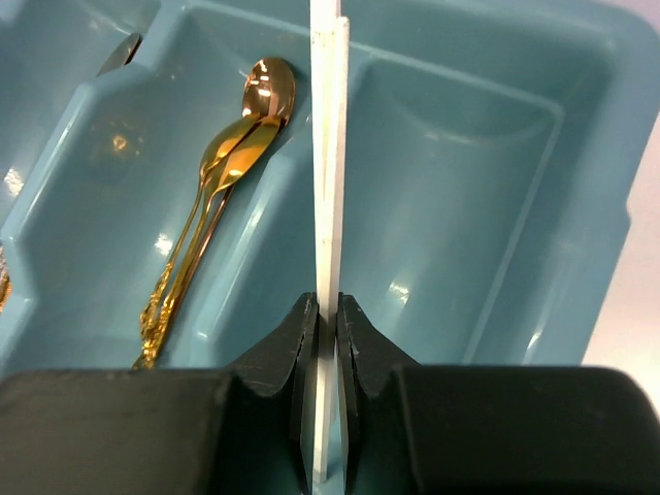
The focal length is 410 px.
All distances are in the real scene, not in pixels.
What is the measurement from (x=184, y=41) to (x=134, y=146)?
73mm

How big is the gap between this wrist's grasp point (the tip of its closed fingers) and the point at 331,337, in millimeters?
26

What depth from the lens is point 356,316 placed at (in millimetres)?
115

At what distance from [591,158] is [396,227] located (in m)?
0.112

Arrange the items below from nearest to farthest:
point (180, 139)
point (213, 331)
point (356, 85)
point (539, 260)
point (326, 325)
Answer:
1. point (326, 325)
2. point (539, 260)
3. point (213, 331)
4. point (356, 85)
5. point (180, 139)

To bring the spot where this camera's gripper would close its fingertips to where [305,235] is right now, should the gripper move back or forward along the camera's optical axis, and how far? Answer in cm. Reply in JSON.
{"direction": "forward", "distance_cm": 6.6}

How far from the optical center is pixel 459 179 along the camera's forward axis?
0.803 ft

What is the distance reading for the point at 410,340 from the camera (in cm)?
23.1

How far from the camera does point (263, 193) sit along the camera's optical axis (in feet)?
0.618

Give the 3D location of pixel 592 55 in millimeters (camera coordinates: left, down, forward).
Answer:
(-110, -79, 166)

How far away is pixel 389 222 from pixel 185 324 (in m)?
0.141

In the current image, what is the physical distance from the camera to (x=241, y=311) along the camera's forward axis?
0.616 ft

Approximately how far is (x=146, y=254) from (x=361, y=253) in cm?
13.8

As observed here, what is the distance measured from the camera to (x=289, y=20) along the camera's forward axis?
226 millimetres

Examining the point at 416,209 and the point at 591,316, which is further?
the point at 416,209

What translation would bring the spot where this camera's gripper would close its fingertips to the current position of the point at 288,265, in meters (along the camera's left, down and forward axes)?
(0.020, -0.011, 0.061)

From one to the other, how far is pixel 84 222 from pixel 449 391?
0.251 m

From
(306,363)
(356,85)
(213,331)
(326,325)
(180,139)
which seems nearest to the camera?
(306,363)

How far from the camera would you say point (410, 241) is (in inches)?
9.58

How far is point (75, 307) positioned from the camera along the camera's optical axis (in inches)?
9.67

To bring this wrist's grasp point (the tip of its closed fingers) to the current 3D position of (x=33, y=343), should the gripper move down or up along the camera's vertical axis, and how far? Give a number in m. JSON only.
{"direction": "down", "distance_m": 0.036}

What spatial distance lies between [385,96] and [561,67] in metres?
0.093

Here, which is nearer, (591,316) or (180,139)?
(591,316)

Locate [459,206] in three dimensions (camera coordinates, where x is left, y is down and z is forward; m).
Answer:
(-0.079, -0.023, 0.241)

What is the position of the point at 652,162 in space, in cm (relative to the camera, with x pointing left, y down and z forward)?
(-19.3, -4.9, 23.8)

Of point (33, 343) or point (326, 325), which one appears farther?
point (33, 343)

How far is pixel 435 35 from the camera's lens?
0.194m
